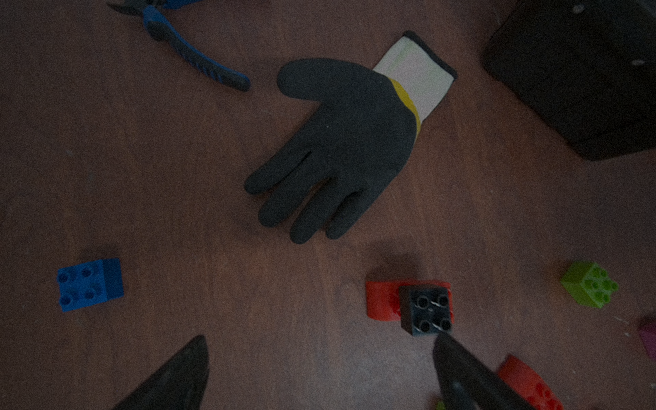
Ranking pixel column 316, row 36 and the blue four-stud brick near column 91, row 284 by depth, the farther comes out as pixel column 316, row 36.
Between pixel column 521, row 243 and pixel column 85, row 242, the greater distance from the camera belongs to pixel column 521, row 243.
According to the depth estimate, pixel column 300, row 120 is 24 cm from the camera.
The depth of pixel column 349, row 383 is 21 cm.
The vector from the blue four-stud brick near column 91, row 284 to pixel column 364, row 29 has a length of 35 cm.
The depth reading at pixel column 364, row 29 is 26 cm.
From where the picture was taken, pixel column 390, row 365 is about 22 cm away.
